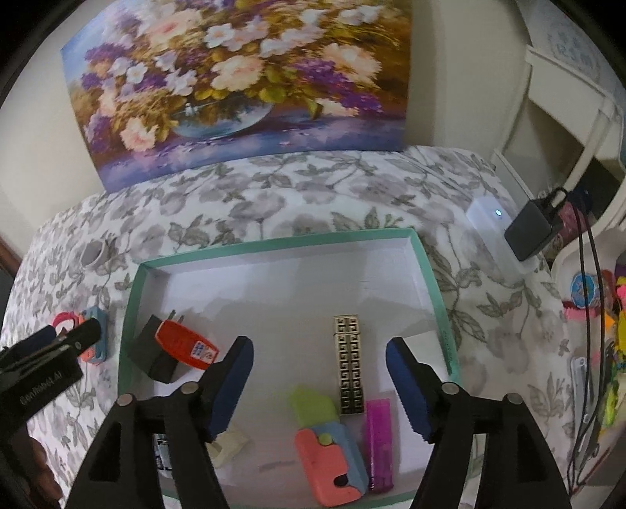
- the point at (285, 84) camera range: 0.252 m
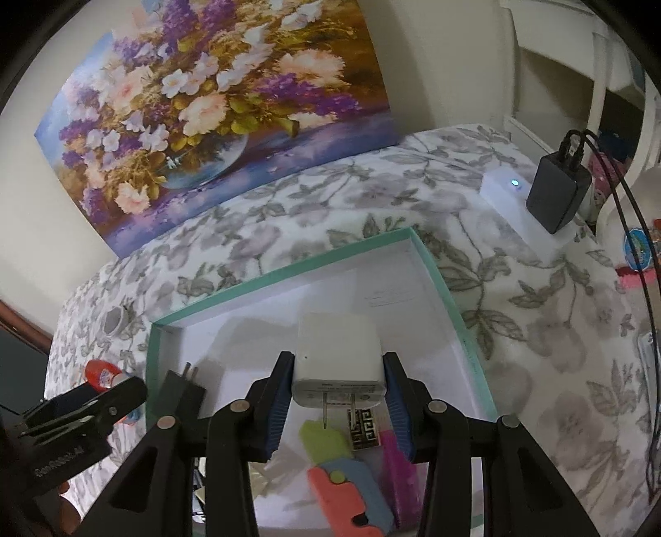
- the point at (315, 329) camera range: 0.116 m
